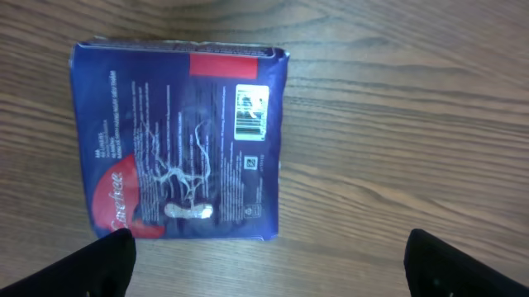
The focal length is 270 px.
Q1. What is the current distance between the fingertips and the barcode seen at column 252, row 94? Answer in cm. Just the number.
A1. 8.9

Q2. How far past the fingertips, in the pointing direction, is the packet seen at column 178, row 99? Answer in cm. Just the number.
A2. 7.5

Q3. Measure the sideways offset of the packet from the jaws. Answer in cm. Just the number. Positive means right.
A3. -4.7

Q4. how about the packet, up or down from the tool axis in the gripper cam?
A4. up

